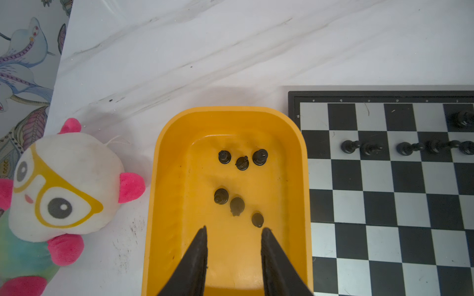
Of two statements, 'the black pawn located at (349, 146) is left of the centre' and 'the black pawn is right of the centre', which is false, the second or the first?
the first

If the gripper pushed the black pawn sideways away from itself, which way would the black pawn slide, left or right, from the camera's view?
right

